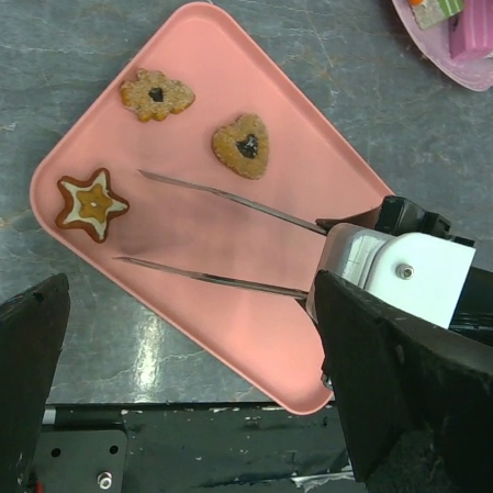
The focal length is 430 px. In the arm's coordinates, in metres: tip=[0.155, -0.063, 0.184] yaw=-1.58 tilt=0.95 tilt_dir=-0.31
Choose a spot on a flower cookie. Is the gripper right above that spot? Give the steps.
Flower cookie: at (93, 204)
Where the gripper would land: (101, 265)
Error right in the image ~ -0.006 m
Error up in the image ~ 0.041 m
Image right, in the arm's axes = (cos(yaw), sin(yaw)) = (cos(-1.58), sin(-1.58)) = (-0.009, -1.000)
Image up, in the arm's axes = (-sin(yaw), cos(yaw)) = (1.000, -0.009)
Move = error right * image right + error up * image up = -0.006 * (-0.009, -1.000) + 0.041 * (1.000, -0.009) = (0.041, 0.006) m
Target = tip + move = (0.155, -0.063) + (0.041, 0.006) = (0.196, -0.057) m
Length of the move = sqrt(0.041**2 + 0.006**2) = 0.041 m
Lined up (within 0.02 m)? 0.041 >= 0.02, so no
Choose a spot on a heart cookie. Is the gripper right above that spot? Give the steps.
Heart cookie: at (239, 144)
Where the gripper would land: (101, 265)
Error right in the image ~ 0.109 m
Error up in the image ~ 0.094 m
Image right, in the arm's axes = (cos(yaw), sin(yaw)) = (cos(-1.58), sin(-1.58)) = (-0.009, -1.000)
Image up, in the arm's axes = (-sin(yaw), cos(yaw)) = (1.000, -0.009)
Move = error right * image right + error up * image up = 0.109 * (-0.009, -1.000) + 0.094 * (1.000, -0.009) = (0.093, -0.110) m
Target = tip + move = (0.155, -0.063) + (0.093, -0.110) = (0.248, -0.173) m
Length of the move = sqrt(0.093**2 + (-0.110)**2) = 0.144 m
Lined up (within 0.02 m)? 0.144 >= 0.02, so no
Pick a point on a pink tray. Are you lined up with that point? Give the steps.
Pink tray: at (261, 334)
Where the gripper would land: (101, 265)
Error right in the image ~ 0.137 m
Error up in the image ~ -0.062 m
Image right, in the arm's axes = (cos(yaw), sin(yaw)) = (cos(-1.58), sin(-1.58)) = (-0.009, -1.000)
Image up, in the arm's axes = (-sin(yaw), cos(yaw)) = (1.000, -0.009)
Move = error right * image right + error up * image up = 0.137 * (-0.009, -1.000) + (-0.062) * (1.000, -0.009) = (-0.063, -0.136) m
Target = tip + move = (0.155, -0.063) + (-0.063, -0.136) = (0.092, -0.199) m
Length of the move = sqrt((-0.063)**2 + (-0.136)**2) = 0.150 m
Lined up (within 0.02 m)? 0.150 >= 0.02, so no
